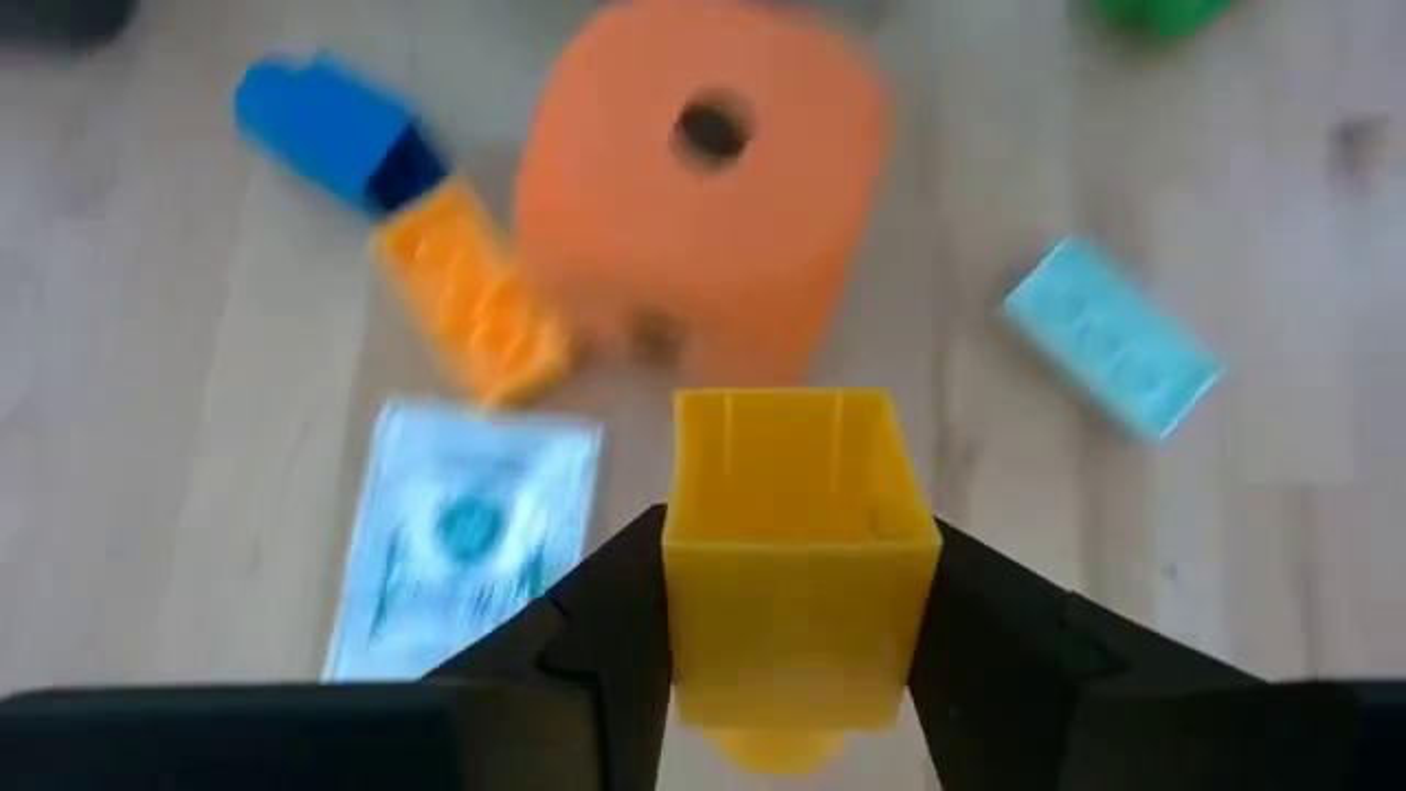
If the pale teal block @ 1110,330 slid steadily rightward across the picture while the orange block @ 469,308 stayed put, would their side-to-side gap shrink at first?
No
A tray lid slides in from the camera's right side. Which is hidden first: the orange dotted die @ 704,187 or the white picture card @ 475,539?
The orange dotted die
If you scatter-plot the objects' pixel coordinates on matplotlib's default y-up axes without inverting them, which of the white picture card @ 475,539 or the orange dotted die @ 704,187 is plotted higher?
The white picture card
Nudge the blue block @ 330,132 a little leftward in the picture: are the orange dotted die @ 704,187 and the blue block @ 330,132 then further apart or closer together?
Further apart
To bring the pale teal block @ 1110,330 into the middle of the view after focusing on the orange block @ 469,308, should I tell the operator to pan left or right?
Right
